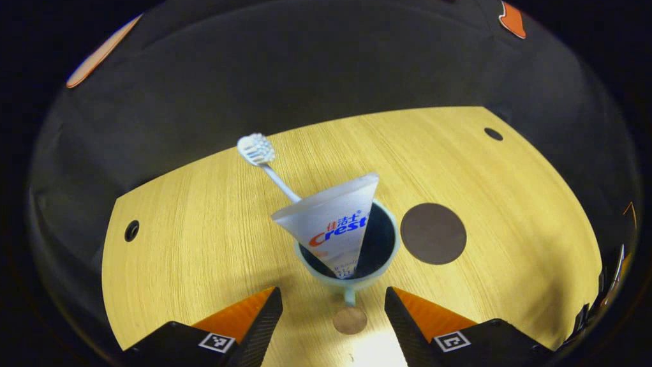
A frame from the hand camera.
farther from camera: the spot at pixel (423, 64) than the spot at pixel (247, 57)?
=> yes
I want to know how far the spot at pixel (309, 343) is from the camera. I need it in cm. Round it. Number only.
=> 17
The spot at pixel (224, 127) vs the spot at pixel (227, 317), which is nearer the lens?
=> spot at pixel (227, 317)
